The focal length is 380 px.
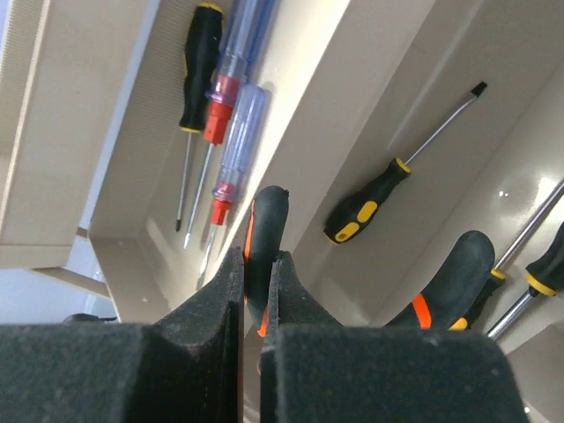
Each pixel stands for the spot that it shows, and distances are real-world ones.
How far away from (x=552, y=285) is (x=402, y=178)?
11.6cm

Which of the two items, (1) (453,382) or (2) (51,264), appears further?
(2) (51,264)

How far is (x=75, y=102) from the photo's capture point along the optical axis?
21.3cm

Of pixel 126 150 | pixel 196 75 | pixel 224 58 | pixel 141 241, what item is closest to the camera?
pixel 224 58

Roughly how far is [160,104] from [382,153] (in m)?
0.172

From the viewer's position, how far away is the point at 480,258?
0.356 ft

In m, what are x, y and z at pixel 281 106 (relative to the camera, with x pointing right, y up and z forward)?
(0.000, 0.059, 0.212)

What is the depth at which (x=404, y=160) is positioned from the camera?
0.295 meters

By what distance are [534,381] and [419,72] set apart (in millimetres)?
206

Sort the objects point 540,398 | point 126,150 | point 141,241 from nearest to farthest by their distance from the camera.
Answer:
point 540,398 → point 126,150 → point 141,241

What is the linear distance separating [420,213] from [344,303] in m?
0.102

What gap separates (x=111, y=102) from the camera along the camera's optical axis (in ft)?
0.734

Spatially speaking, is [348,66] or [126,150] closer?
[348,66]

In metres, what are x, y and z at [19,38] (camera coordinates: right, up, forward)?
(-0.217, 0.144, 0.311)

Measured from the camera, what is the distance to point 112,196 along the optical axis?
307 mm

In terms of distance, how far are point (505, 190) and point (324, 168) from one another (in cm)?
13.6

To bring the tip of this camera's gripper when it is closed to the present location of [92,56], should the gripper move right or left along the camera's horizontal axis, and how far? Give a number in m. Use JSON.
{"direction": "left", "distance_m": 0.096}

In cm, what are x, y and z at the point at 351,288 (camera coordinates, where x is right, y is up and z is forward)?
(5.9, -6.5, 32.6)

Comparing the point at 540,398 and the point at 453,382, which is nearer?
the point at 453,382

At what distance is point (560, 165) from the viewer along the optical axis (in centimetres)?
22.0

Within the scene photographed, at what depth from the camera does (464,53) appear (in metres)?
0.266

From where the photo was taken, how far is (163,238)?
30.2 centimetres

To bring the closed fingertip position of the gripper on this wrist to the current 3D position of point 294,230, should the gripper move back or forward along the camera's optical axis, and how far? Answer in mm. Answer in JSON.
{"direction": "forward", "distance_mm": 43}

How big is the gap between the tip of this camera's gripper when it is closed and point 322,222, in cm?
17.5

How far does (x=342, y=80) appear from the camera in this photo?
154 millimetres

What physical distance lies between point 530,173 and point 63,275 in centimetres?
31.4

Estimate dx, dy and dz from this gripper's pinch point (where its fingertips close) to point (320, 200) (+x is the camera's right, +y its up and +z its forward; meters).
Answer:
(0.026, 0.023, 0.040)
